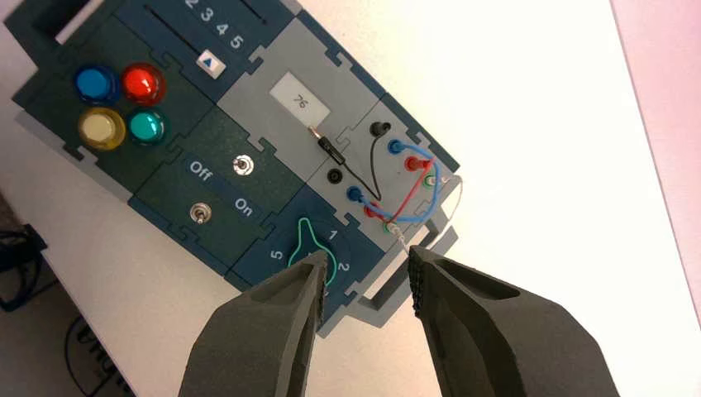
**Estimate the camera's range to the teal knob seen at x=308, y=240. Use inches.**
Approximately 11.6 inches

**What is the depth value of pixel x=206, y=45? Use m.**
Approximately 0.282 metres

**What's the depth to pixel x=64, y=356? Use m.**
Approximately 0.550 metres

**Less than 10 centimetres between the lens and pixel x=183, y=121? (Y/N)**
N

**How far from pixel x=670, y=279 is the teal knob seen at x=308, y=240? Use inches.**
Approximately 21.5 inches

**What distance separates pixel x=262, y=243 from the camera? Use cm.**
Approximately 30.8 centimetres

